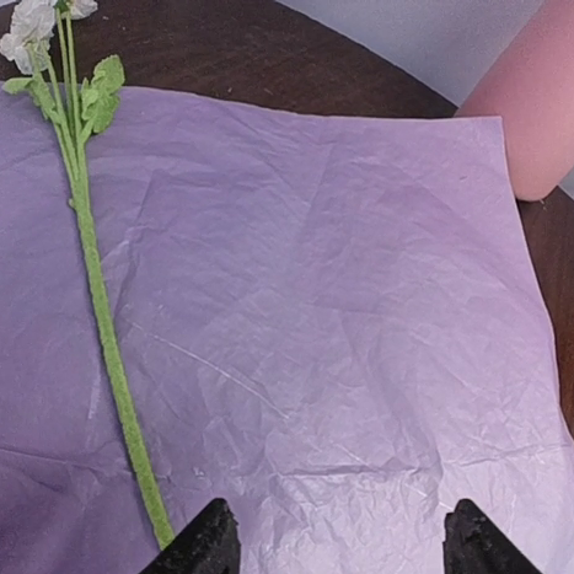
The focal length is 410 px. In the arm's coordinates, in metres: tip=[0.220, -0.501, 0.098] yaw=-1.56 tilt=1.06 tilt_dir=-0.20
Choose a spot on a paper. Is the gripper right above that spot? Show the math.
Paper: pixel (336, 341)
Where the gripper would land: (274, 532)
Offset right in the image ≈ 0.025 m
Offset up in the image ≈ 0.097 m
Image right, in the arm's axes = (cos(yaw), sin(yaw)) = (cos(-1.56), sin(-1.56)) = (0.011, -1.000)
Image up, in the arm's axes = (-sin(yaw), cos(yaw)) = (1.000, 0.011)
Move = offset right * image right + offset up * image up = 0.025 * (0.011, -1.000) + 0.097 * (1.000, 0.011) = (0.097, -0.024) m
Target = tip + move = (0.220, -0.501) + (0.097, -0.024) = (0.317, -0.525) m
Length of the move = sqrt(0.097^2 + (-0.024)^2) = 0.100 m
Lined up (within 0.02 m)? 0.100 >= 0.02, so no
